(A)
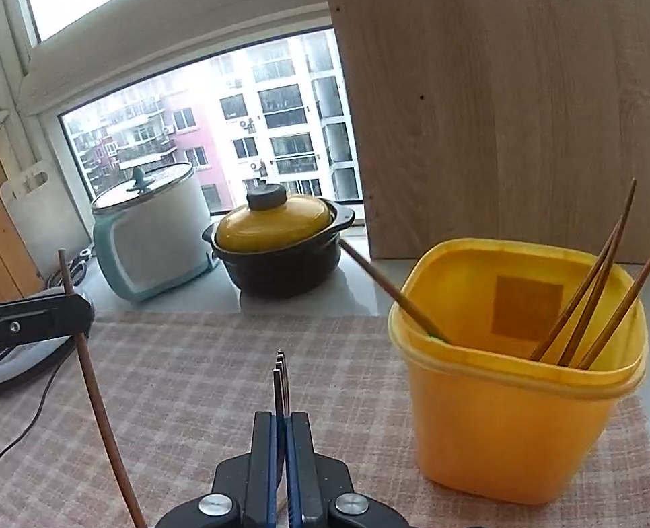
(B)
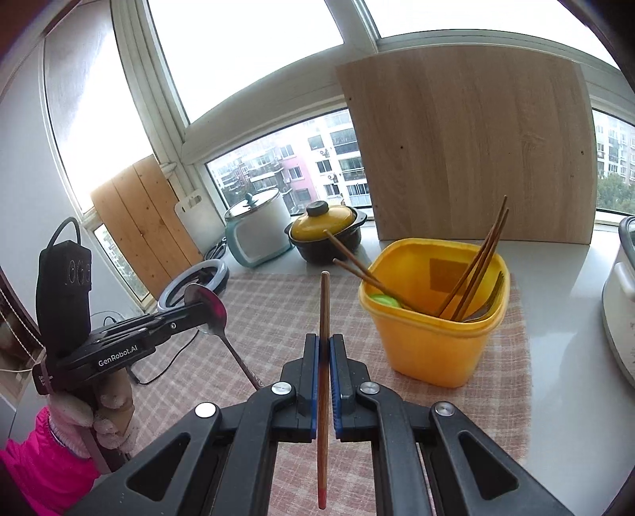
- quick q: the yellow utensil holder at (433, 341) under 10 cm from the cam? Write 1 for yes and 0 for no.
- 0
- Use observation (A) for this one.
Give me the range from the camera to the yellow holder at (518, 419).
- The yellow holder at (518, 419) sits about 18.2 cm away.
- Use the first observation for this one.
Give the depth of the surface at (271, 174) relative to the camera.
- 69.6 cm or so.
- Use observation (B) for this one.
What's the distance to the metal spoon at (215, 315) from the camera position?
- Close to 20.3 cm.
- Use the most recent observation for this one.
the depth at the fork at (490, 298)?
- 20.8 cm or so.
